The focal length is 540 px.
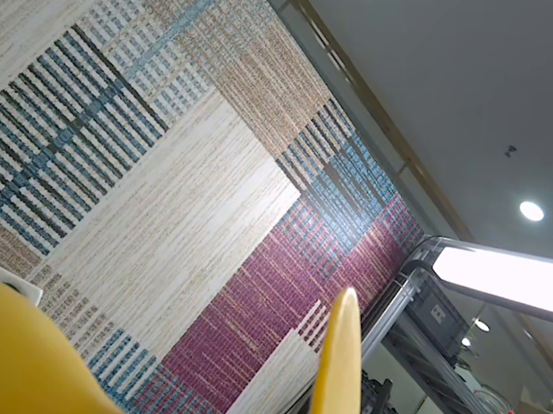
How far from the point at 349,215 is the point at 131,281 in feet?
1.120

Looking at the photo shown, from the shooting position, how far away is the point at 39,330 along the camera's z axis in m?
0.134

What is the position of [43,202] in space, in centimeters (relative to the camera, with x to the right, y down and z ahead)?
(-27.6, -0.5, 65.9)

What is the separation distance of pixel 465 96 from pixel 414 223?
164.7cm

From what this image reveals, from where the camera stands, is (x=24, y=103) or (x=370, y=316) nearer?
(x=24, y=103)

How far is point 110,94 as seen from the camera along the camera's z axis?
2.222 feet

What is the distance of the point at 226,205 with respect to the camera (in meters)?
0.756

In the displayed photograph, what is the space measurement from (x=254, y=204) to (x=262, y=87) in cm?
15.4

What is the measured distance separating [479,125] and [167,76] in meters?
2.050

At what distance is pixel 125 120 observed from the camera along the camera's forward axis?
68.8 centimetres

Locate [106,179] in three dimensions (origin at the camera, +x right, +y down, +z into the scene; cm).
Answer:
(-21.1, -3.2, 68.5)

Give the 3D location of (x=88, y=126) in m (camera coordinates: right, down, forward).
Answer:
(-0.228, -0.092, 0.671)

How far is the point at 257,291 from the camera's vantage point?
792 mm

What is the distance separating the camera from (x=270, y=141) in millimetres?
773

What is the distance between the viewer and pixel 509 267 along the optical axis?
0.739 meters

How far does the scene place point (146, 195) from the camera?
0.708 m

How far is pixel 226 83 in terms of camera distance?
28.99 inches

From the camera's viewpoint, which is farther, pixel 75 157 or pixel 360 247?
pixel 360 247

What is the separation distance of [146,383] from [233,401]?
13.6 centimetres

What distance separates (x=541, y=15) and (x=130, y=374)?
5.680 feet
